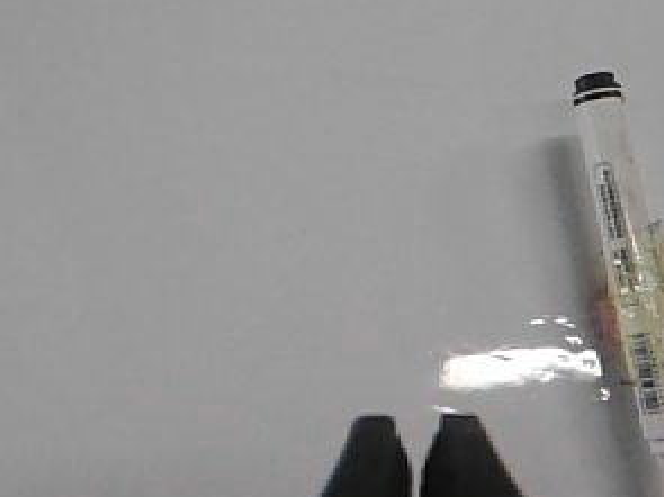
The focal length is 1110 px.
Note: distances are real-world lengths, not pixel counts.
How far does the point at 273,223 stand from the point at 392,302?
46 millimetres

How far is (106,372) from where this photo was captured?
0.352m

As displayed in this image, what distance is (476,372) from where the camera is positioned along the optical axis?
347 mm

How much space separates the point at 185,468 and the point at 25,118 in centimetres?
12.4

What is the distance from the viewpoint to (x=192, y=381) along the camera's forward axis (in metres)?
0.351

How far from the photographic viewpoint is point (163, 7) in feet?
1.218

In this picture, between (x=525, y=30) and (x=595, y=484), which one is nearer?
(x=595, y=484)

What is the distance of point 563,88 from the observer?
0.362m

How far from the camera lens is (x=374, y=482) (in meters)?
0.098

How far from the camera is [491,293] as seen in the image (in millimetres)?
351

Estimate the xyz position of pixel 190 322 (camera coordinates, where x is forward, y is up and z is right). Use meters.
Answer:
(0.353, -0.023, -0.044)

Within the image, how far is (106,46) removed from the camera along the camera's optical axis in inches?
14.56

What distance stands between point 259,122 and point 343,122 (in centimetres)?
2.7

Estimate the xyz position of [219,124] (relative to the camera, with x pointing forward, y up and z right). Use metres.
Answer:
(0.364, 0.040, -0.037)

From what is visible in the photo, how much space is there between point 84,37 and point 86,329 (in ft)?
0.316

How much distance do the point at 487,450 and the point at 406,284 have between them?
0.249 metres

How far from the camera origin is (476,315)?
1.149 feet

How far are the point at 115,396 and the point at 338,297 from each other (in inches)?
2.92

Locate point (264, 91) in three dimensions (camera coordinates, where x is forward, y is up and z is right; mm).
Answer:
(365, 52, -22)
